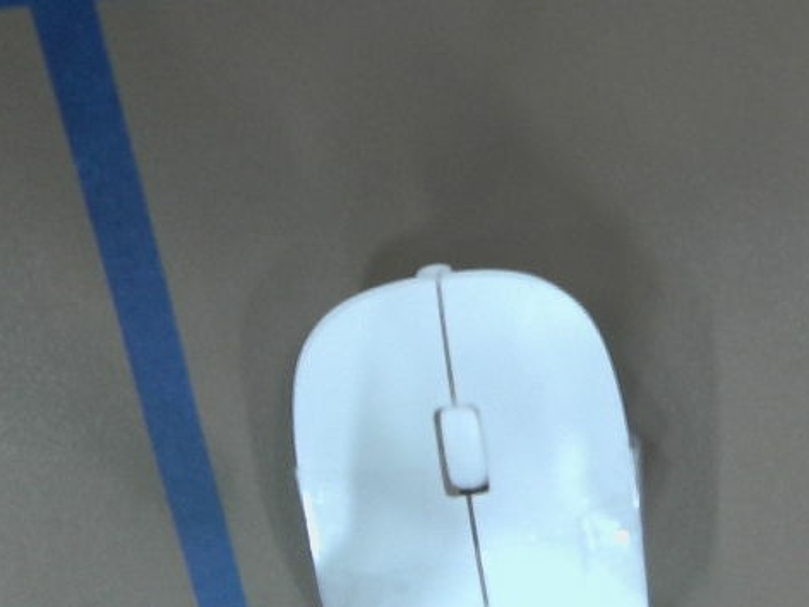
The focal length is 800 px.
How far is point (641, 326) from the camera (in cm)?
15.1
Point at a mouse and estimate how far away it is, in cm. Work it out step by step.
Pixel: (468, 458)
Edges: (293, 440), (631, 440)
Apparent size = 631 - 293 = 338 px
Physical size ≈ 5.6 cm
Depth = focal length × physical size / apparent size = 800 × 5.6 / 338 = 13.3 cm
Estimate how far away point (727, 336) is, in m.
0.153
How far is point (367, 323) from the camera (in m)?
0.128
